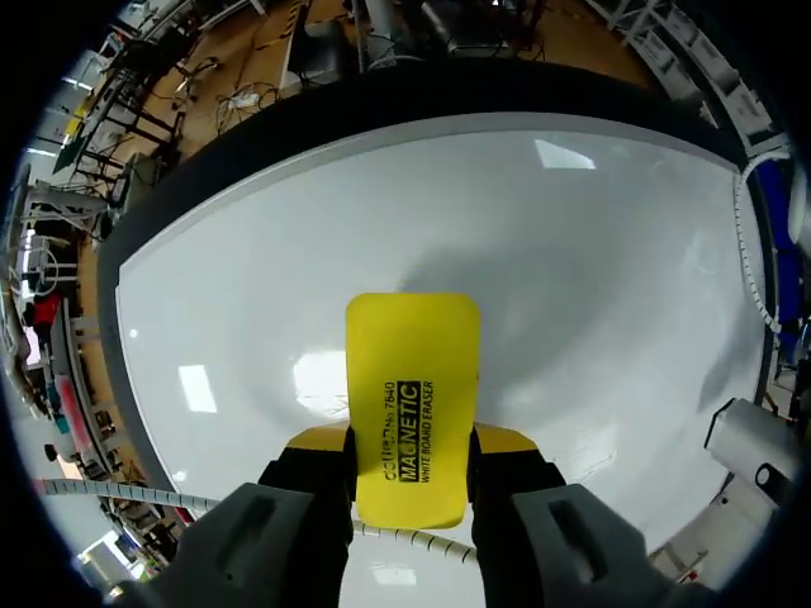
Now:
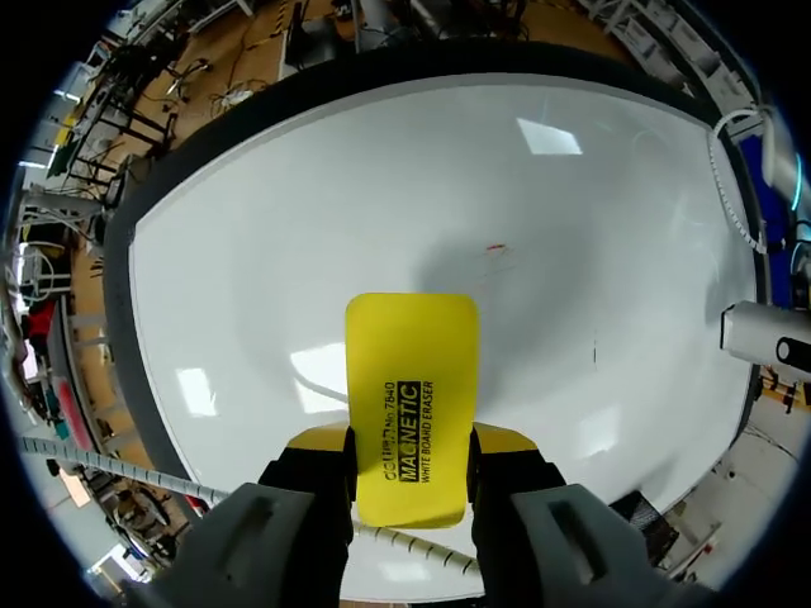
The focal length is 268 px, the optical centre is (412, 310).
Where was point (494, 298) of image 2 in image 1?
hidden
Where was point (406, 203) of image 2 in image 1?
hidden
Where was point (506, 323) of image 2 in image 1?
hidden
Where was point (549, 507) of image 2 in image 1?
on the gripper
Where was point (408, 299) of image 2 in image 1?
moved
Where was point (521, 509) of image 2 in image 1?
on the gripper
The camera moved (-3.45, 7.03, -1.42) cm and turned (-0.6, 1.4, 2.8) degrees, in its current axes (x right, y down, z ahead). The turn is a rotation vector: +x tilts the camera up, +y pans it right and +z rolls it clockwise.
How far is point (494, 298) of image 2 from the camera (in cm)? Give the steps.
Same point in image 1: hidden, so can't triangulate
Depth by eye ≈ 16.6 cm
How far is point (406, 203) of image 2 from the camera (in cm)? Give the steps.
Same point in image 1: hidden, so can't triangulate
Depth by eye ≈ 16.4 cm
